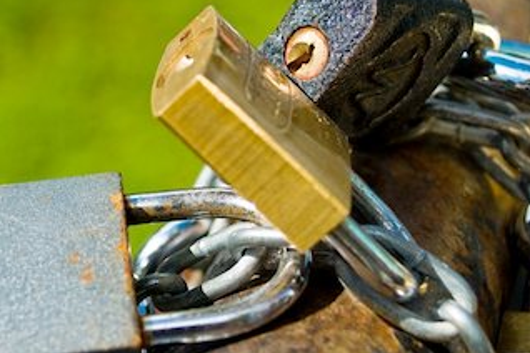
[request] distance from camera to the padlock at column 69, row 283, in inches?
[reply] 16.3 in
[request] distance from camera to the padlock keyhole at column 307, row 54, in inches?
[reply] 17.8 in
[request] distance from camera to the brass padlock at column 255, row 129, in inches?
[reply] 15.8 in
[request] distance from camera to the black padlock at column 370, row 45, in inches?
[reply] 17.5 in
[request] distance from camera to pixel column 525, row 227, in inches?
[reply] 19.9 in
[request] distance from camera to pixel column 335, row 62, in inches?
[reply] 17.4 in
